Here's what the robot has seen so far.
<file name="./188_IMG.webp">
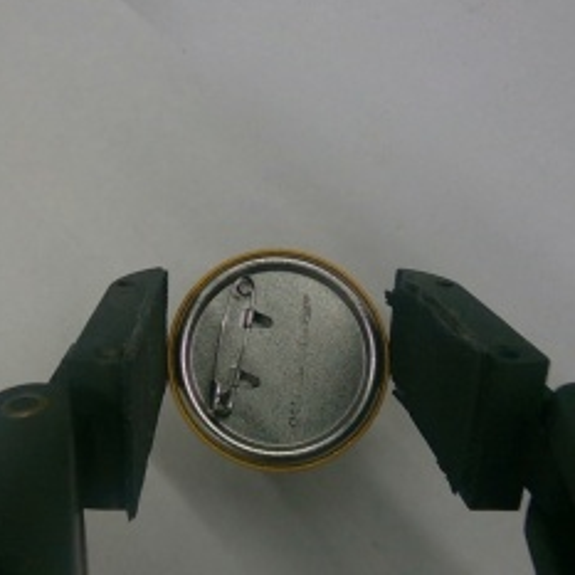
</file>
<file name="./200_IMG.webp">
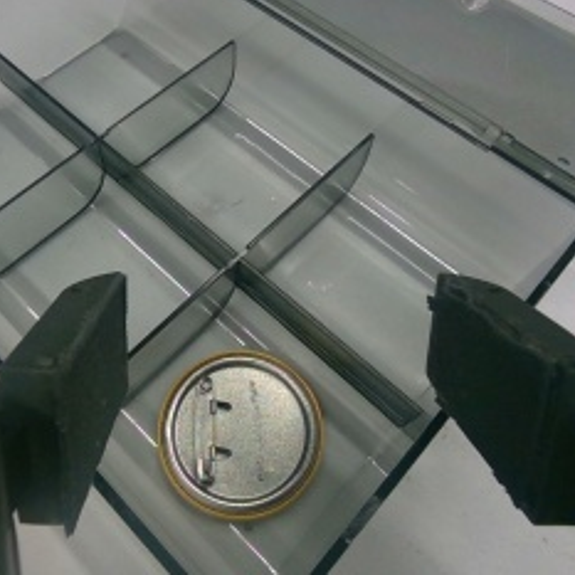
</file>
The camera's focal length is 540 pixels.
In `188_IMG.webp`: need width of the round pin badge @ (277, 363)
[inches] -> About 1.5 inches across.
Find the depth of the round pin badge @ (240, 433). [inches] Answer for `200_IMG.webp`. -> Around 5.6 inches.
